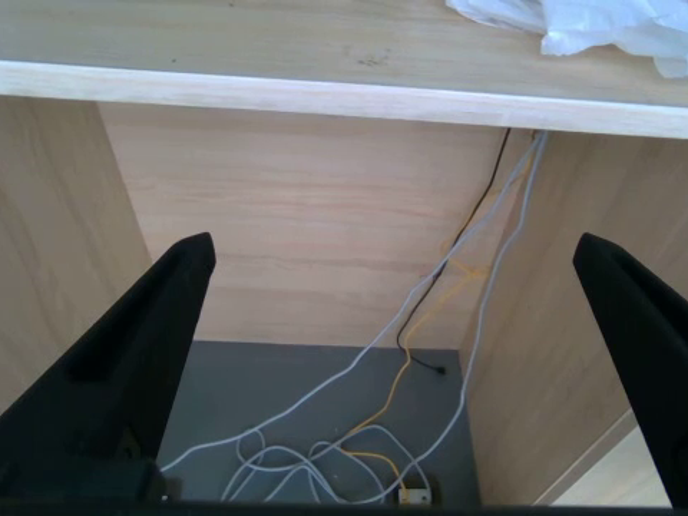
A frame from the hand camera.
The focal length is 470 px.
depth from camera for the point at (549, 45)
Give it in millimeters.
283 millimeters
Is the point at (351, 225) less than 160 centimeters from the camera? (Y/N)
Y
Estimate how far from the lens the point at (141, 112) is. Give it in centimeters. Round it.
82 centimeters
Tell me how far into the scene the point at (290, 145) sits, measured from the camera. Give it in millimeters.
860 millimeters
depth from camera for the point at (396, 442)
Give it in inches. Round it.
43 inches
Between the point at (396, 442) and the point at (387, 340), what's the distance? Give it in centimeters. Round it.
26 centimeters
